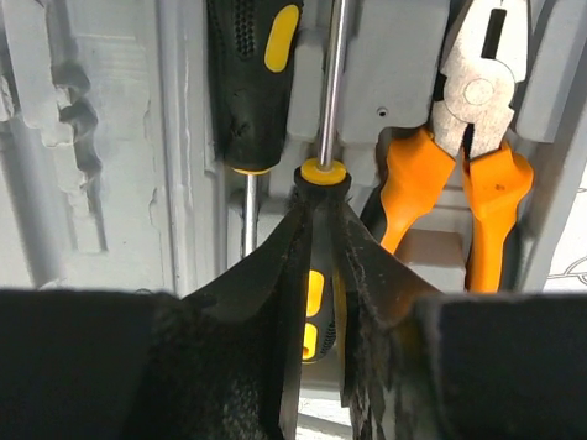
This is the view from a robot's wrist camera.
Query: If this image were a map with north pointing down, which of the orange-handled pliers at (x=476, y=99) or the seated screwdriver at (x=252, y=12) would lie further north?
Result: The orange-handled pliers.
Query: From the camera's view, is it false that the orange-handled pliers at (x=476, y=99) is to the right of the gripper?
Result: No.
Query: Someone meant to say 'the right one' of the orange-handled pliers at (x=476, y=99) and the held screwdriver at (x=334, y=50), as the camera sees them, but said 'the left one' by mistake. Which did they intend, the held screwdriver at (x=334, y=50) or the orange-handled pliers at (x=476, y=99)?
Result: The orange-handled pliers.
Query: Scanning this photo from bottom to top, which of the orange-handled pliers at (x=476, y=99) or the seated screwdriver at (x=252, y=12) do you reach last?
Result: The seated screwdriver.
